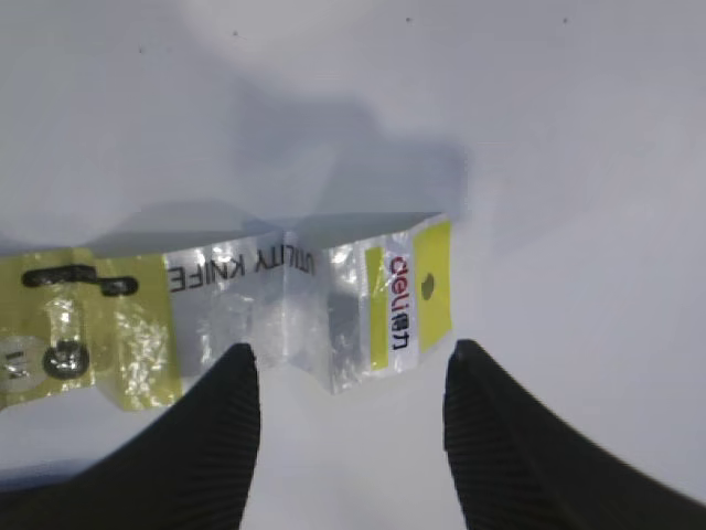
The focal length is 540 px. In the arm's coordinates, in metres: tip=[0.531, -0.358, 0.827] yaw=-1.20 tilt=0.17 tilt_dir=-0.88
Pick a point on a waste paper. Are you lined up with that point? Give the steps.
Waste paper: at (243, 315)
Spot straight below the gripper: (338, 324)
Error right in the picture: about -0.023 m
Error up in the picture: about -0.001 m
Picture right, in the arm's axes = (cos(yaw), sin(yaw)) = (cos(-1.20), sin(-1.20)) = (0.362, -0.932)
Picture up, in the arm's axes = (-sin(yaw), cos(yaw)) = (0.932, 0.362)
Move = error right * picture right + error up * picture up = -0.023 * (0.362, -0.932) + (-0.001) * (0.932, 0.362) = (-0.009, 0.021) m
New position = tip + move = (0.531, -0.358) + (-0.009, 0.021) = (0.522, -0.337) m
Distance to move = sqrt((-0.009)^2 + 0.021^2) = 0.023 m
Lined up (within 0.02 m)? 0.023 >= 0.02, so no
